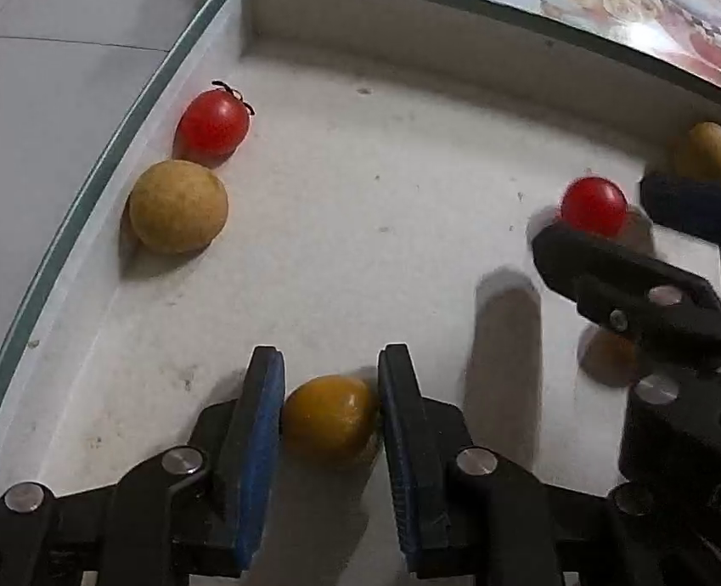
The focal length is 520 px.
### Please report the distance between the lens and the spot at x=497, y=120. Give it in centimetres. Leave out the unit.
16.5

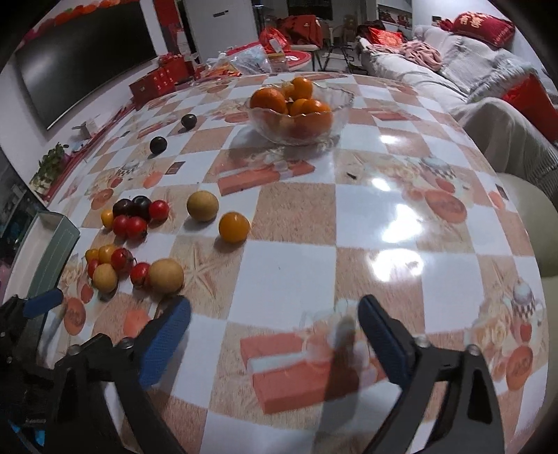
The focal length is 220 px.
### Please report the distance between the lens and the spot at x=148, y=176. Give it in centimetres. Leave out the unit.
23.8

